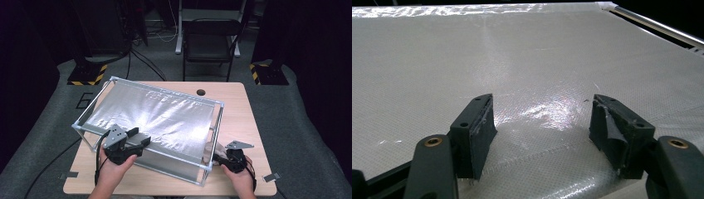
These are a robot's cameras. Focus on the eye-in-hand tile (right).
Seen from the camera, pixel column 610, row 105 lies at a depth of 8.9 centimeters.
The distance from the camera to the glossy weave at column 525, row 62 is 21.5 centimeters.
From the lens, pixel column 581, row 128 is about 13.0 centimeters away.
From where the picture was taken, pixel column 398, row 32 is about 26.0 centimeters away.
